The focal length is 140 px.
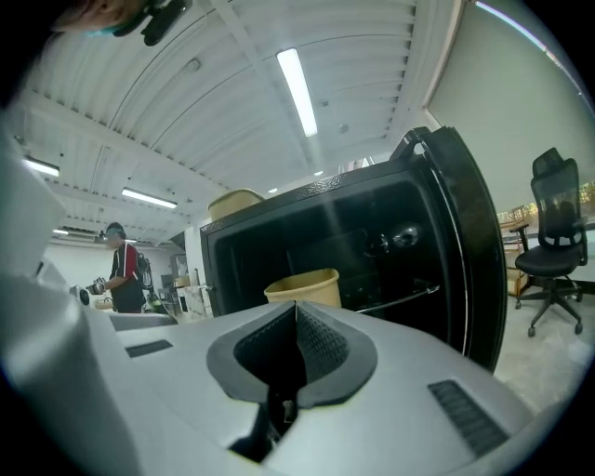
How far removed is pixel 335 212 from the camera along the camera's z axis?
202mm

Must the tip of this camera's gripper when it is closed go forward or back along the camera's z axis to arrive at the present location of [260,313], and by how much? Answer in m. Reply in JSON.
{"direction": "back", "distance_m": 0.025}

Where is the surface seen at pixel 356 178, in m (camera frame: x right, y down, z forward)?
(0.073, -0.068, 0.160)

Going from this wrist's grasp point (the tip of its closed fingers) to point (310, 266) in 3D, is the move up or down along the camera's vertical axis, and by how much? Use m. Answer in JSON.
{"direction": "down", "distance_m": 0.051}

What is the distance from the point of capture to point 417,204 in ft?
0.49

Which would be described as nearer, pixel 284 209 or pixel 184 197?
pixel 284 209

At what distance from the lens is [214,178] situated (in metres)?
2.45

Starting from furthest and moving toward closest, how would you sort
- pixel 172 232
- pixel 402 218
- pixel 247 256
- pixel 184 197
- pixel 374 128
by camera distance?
pixel 172 232 → pixel 184 197 → pixel 374 128 → pixel 247 256 → pixel 402 218

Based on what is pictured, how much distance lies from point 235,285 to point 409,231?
0.28 meters

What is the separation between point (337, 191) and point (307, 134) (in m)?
2.01

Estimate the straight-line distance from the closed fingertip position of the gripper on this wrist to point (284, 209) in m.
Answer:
0.11

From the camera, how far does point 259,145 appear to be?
2021 millimetres

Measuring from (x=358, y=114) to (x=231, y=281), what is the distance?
108.34 inches

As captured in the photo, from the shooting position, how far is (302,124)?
150.1cm

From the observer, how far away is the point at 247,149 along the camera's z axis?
202.4 cm

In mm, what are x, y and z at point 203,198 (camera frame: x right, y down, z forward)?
(-2221, -843, 2899)

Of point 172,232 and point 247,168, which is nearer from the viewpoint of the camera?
point 247,168

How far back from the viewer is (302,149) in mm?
2325

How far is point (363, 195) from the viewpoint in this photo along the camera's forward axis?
0.539 ft

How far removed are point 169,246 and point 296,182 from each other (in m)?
4.62

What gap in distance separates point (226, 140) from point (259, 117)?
0.61 metres

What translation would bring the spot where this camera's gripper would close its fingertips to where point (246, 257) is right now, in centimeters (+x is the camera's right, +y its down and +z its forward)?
(-9.2, -0.7, 15.7)

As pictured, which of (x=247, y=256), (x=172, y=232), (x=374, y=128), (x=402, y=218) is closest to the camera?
(x=402, y=218)

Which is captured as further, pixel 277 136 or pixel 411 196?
pixel 277 136

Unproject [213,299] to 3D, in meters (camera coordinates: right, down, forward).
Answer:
(-0.137, 0.107, 0.197)

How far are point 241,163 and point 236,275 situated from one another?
2.62m

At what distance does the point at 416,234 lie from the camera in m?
0.16
